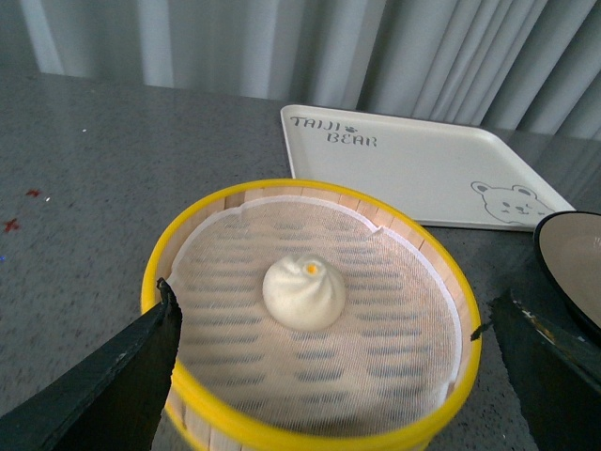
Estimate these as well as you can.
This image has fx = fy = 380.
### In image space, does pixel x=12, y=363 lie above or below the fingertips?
Below.

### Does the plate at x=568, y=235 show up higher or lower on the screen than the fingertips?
Higher.

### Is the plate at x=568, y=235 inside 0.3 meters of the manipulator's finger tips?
No.

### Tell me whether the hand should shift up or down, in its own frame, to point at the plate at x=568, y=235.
Down.

